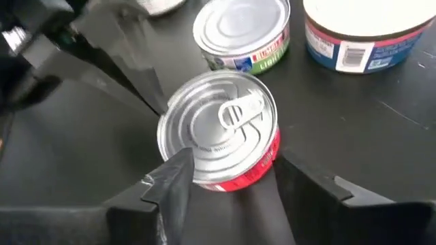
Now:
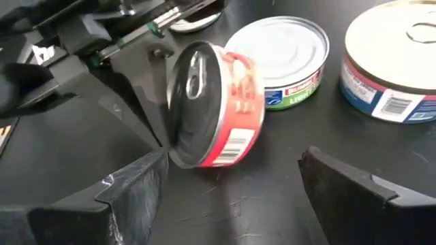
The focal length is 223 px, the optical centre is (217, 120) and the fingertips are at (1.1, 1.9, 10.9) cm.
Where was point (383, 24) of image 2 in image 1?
out of view
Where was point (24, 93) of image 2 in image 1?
[10, 87]
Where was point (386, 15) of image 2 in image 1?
out of view
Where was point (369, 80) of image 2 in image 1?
[326, 35]
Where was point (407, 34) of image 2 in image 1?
out of view
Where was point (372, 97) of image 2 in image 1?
[332, 52]
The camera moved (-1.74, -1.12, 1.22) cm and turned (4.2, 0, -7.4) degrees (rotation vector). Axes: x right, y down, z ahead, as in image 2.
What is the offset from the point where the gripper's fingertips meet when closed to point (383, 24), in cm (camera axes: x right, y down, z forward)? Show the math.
Same point in image 1: out of view, so can't triangulate
Depth by eye ≈ 15.7 cm
Right of the camera ≈ 12.0 cm
Down from the camera ≈ -6.9 cm
Offset = (right, down, depth) - fingertips = (12.0, -6.9, 15.7) - (1.1, 1.9, 10.9) = (10.9, -8.8, 4.8) cm
Between the fingers? no
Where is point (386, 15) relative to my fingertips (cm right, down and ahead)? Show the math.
Same point in image 1: out of view, so can't triangulate
Depth by eye ≈ 16.0 cm
Right of the camera ≈ 12.4 cm
Down from the camera ≈ -7.7 cm
Offset = (right, down, depth) - fingertips = (12.4, -7.7, 16.0) - (1.1, 1.9, 10.9) = (11.3, -9.6, 5.1) cm
Between the fingers? no
